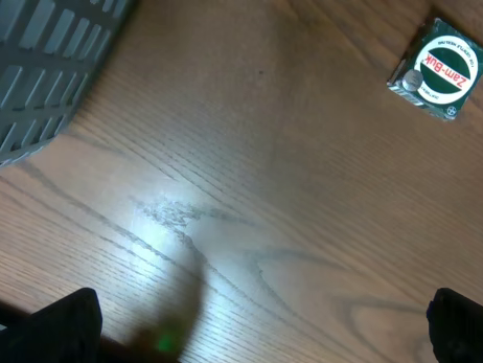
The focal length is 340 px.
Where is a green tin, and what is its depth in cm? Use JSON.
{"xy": [443, 64], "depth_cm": 28.6}
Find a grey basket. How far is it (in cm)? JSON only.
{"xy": [16, 50], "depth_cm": 15.9}
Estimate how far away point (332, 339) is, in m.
0.371
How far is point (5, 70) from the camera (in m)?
0.160
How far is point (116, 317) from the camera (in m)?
0.357
